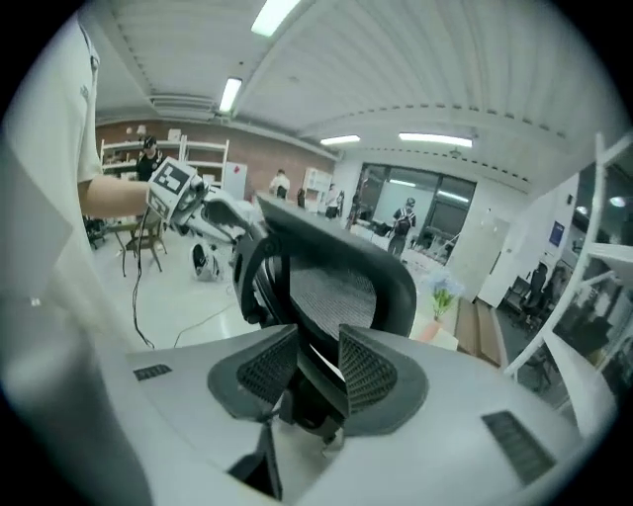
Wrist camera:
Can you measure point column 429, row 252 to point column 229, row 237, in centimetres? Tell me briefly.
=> Looks like 454cm.
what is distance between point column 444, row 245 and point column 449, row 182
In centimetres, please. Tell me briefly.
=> Roughly 162cm in a straight line.
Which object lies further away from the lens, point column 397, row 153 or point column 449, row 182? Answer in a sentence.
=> My answer is point column 397, row 153.
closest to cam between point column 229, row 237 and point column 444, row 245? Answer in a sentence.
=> Point column 229, row 237 is the nearer one.
